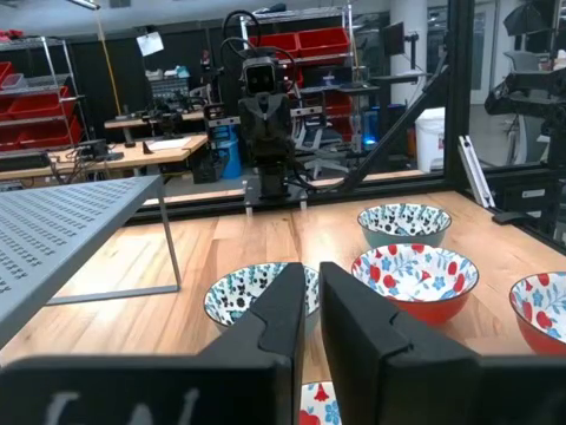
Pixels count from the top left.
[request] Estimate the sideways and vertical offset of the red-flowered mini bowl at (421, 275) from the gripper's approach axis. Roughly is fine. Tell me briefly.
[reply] Go 148 millimeters right and 152 millimeters down.
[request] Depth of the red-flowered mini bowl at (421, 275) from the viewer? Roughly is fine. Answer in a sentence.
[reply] The photo places the red-flowered mini bowl at (421, 275) at a depth of 425 millimeters.
